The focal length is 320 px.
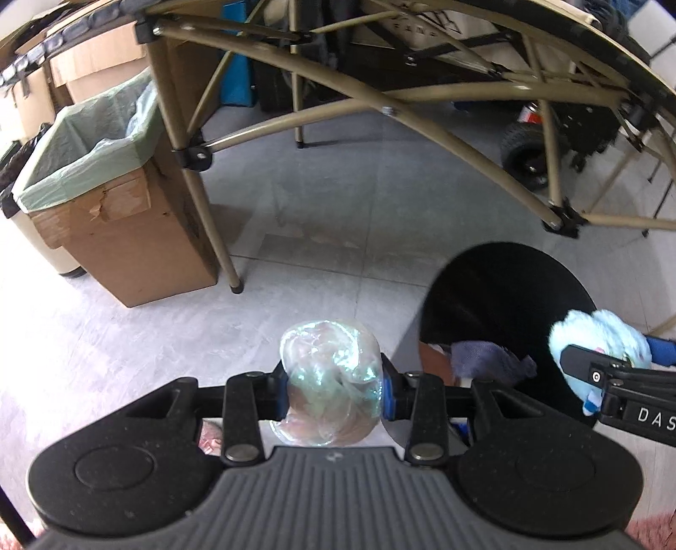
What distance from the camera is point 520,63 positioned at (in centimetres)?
47.4

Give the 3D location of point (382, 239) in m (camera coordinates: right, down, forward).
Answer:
(0.091, -0.085, 0.619)

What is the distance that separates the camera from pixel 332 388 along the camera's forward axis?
11.9 centimetres

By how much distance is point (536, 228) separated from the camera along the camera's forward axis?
655 mm

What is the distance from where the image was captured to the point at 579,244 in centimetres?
64.1

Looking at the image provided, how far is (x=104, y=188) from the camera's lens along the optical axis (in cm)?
28.5

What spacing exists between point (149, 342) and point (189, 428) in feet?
1.757

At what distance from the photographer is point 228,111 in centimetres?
85.5

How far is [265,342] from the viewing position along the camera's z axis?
20.20 inches

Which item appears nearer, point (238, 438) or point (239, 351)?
point (238, 438)

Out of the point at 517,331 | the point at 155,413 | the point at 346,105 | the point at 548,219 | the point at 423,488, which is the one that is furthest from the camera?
the point at 517,331

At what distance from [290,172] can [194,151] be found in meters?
0.447

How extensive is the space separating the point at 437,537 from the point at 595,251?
0.916 metres

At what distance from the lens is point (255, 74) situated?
0.734 meters

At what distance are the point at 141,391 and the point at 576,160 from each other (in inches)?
53.16

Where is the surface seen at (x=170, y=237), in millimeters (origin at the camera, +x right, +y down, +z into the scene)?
(-243, -66, 414)

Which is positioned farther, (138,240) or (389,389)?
(138,240)

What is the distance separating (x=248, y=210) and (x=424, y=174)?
1.389 ft

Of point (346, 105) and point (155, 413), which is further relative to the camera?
point (346, 105)

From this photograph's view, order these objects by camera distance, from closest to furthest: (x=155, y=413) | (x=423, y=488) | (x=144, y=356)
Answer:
(x=423, y=488)
(x=155, y=413)
(x=144, y=356)

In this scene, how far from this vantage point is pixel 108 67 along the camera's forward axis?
0.493 meters

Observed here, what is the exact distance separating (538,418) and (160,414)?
10.3cm

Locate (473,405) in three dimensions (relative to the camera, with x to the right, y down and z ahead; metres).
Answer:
(0.042, 0.037, 0.085)
